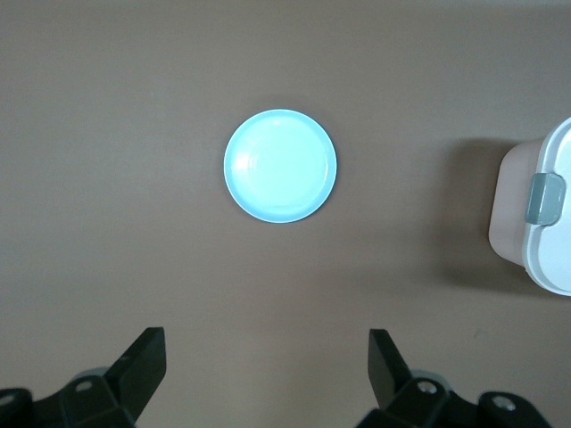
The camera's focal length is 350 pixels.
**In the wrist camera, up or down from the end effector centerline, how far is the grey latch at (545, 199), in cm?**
up 6.2 cm

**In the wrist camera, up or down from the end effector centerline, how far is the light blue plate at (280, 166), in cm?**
up 11.2 cm

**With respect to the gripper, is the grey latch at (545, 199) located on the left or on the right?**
right

